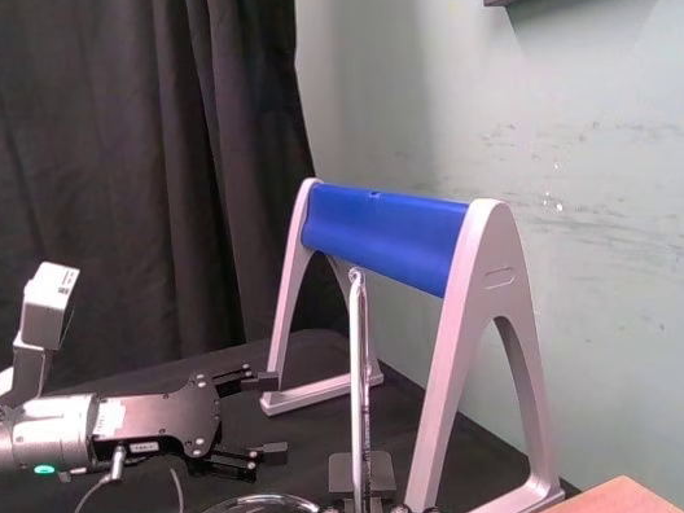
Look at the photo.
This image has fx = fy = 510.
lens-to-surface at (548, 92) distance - 733 mm
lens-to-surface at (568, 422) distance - 791 mm
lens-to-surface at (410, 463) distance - 506 mm
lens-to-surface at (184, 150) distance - 1045 mm
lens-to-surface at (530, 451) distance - 428 mm
